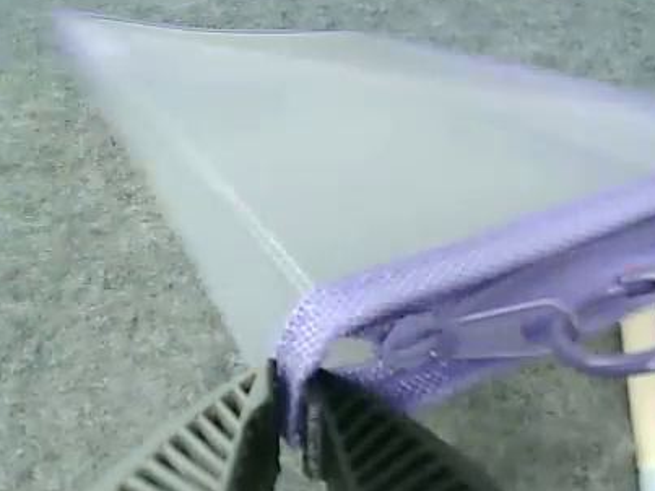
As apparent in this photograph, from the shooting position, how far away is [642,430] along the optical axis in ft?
0.702

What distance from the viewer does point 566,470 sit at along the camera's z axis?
0.214m

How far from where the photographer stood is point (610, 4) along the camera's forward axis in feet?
1.144

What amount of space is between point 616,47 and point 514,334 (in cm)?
24.7

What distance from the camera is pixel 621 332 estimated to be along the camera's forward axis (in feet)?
0.784

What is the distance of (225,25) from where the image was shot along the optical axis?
337 mm

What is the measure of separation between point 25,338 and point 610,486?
18.6 centimetres

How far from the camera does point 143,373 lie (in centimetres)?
23.2

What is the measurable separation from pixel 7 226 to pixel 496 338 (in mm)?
202

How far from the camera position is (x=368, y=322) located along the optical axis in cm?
11.8

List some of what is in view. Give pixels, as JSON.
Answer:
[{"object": "pouch", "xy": [438, 182]}]

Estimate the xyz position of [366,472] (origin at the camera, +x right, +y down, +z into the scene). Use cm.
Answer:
(0.5, 3.0, 9.5)

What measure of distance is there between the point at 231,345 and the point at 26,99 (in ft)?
0.484

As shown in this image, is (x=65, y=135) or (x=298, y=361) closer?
(x=298, y=361)

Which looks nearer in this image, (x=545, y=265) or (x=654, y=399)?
(x=545, y=265)

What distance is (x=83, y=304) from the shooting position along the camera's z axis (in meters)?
0.247

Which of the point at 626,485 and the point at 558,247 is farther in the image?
the point at 626,485

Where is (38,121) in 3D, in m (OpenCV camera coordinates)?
(-0.117, -0.050, 0.299)
